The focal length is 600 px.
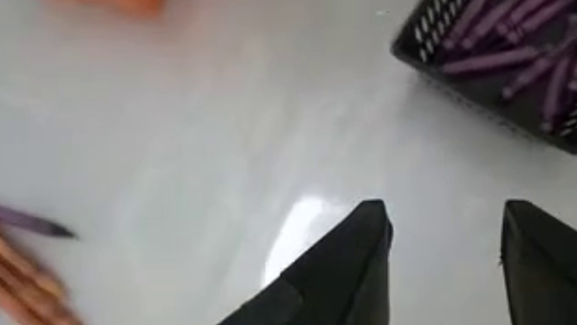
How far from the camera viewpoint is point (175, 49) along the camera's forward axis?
1.268ft

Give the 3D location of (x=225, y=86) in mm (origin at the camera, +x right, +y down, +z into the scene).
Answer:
(-37, -47, 374)

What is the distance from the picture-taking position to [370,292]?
3.04 inches

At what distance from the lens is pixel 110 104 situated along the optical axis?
0.385m

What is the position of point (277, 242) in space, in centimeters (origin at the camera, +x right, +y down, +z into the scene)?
(-0.5, 4.4, 34.6)

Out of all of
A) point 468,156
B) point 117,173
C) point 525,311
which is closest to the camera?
point 525,311

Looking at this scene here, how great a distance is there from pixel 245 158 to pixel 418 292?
0.125 meters

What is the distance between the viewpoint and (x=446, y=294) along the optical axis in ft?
1.056

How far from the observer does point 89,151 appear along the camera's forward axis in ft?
1.246

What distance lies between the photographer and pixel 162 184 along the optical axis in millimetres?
366

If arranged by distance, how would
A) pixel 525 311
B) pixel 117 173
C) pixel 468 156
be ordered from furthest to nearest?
pixel 117 173
pixel 468 156
pixel 525 311

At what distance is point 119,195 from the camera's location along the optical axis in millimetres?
369

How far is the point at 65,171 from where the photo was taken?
37.9cm

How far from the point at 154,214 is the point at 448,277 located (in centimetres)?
17.0

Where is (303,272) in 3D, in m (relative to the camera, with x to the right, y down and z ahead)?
(0.002, 0.014, 0.078)

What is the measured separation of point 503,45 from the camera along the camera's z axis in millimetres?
339

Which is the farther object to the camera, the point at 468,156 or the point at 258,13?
the point at 258,13

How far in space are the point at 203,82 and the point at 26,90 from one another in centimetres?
10.9

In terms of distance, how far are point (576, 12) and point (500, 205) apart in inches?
5.08

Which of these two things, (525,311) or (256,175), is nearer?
(525,311)

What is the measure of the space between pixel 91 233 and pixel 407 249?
17.9 centimetres

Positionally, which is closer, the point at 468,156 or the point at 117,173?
the point at 468,156

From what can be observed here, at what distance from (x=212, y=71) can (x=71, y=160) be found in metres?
0.097
